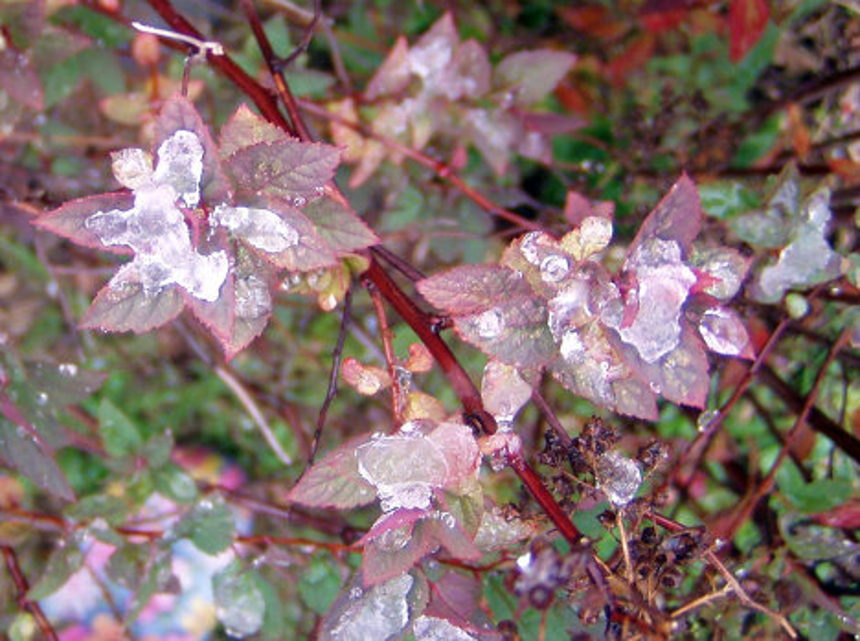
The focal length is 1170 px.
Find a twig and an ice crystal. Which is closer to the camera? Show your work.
Twig: pixel (427, 164), depth ≈ 28.1 cm
Ice crystal: pixel (160, 221), depth ≈ 18.8 cm
Comparison: 18.8 < 28.1
Closer: ice crystal
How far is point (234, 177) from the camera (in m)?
0.194
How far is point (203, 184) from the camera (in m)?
0.189
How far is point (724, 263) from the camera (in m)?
0.208
